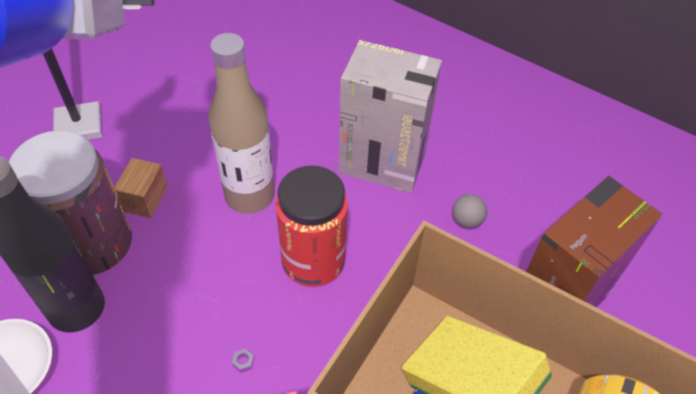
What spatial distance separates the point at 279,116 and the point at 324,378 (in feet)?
1.379

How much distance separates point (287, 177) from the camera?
26.48 inches

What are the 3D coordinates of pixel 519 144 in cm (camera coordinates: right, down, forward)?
(21.8, -6.7, 88.0)

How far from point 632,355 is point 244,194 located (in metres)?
0.427

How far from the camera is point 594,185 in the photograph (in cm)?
84.4

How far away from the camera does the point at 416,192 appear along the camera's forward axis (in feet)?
2.726

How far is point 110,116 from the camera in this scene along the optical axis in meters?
0.890

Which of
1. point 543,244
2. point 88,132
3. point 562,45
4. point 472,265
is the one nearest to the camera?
point 543,244

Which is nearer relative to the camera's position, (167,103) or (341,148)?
(341,148)

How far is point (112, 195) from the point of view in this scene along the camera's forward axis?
0.702 metres

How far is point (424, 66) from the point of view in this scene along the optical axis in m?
0.729

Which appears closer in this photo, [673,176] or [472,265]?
[472,265]

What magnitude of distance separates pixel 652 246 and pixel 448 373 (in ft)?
1.111

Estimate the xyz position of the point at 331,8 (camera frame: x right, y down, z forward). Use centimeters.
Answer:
(-2.4, -28.0, 102.9)

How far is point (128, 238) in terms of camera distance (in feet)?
2.496

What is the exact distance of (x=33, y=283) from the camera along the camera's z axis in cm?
62.9

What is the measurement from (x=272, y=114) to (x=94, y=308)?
33.4cm
